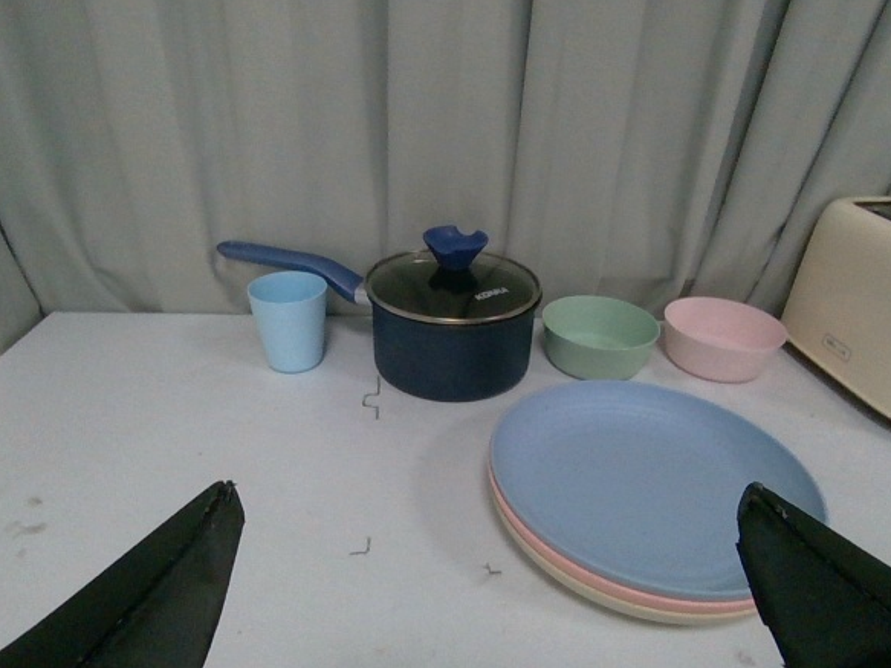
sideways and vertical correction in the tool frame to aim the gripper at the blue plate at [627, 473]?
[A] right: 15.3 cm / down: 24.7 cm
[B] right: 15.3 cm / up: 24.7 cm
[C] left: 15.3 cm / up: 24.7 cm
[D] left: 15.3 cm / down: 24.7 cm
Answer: [A] right: 15.3 cm / down: 24.7 cm
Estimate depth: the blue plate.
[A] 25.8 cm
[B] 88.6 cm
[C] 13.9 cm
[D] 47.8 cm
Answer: [D] 47.8 cm
